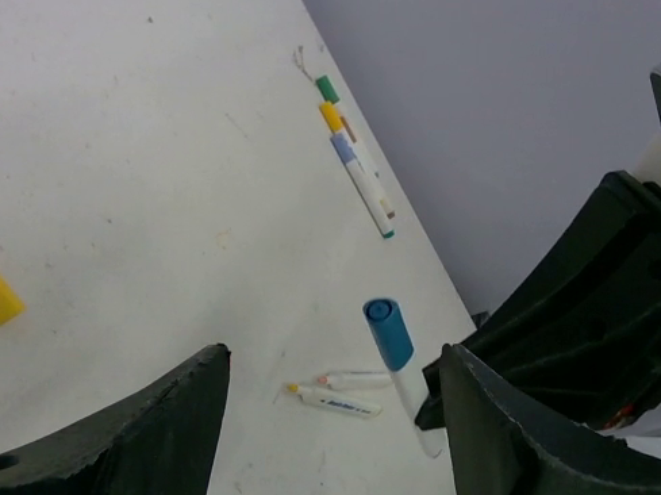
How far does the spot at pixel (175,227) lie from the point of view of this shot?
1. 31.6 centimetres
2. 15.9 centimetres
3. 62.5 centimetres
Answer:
1.
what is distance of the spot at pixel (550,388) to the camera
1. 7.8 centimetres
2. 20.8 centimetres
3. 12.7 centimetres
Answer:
2.
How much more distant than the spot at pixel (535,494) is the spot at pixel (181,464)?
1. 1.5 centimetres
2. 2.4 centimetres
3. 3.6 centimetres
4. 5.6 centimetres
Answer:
3.
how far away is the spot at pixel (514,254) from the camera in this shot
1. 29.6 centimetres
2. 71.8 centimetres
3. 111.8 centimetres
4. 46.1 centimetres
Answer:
2.
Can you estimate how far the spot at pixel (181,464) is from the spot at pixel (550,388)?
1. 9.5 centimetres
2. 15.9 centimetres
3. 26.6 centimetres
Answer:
2.
